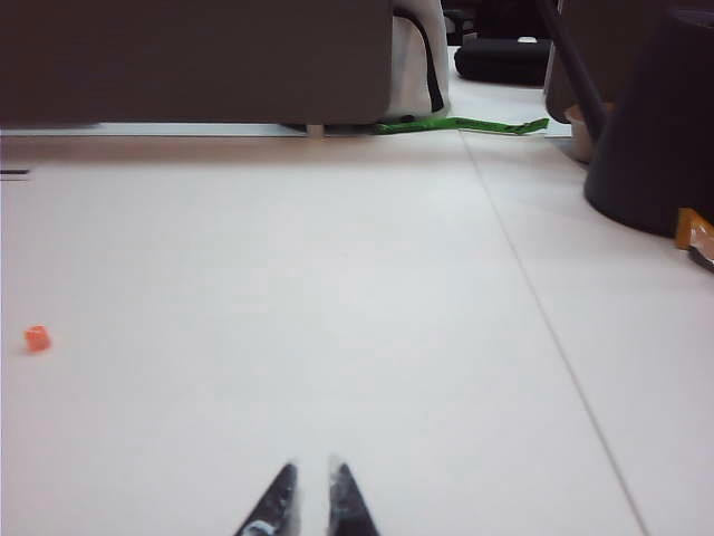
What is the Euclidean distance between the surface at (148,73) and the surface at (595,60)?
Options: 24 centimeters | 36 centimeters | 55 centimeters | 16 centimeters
55 centimeters
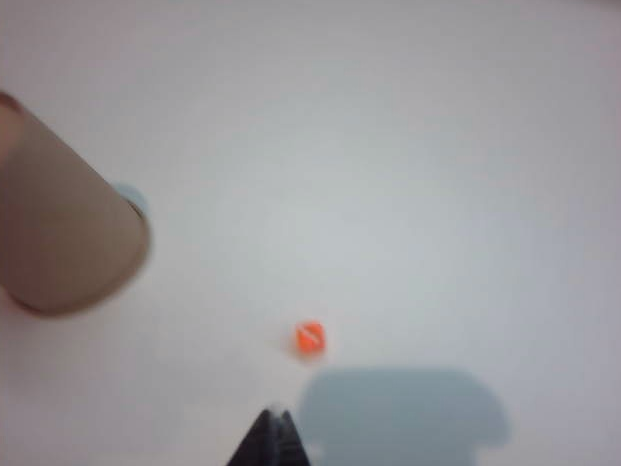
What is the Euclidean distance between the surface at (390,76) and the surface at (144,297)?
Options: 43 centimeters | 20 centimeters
20 centimeters
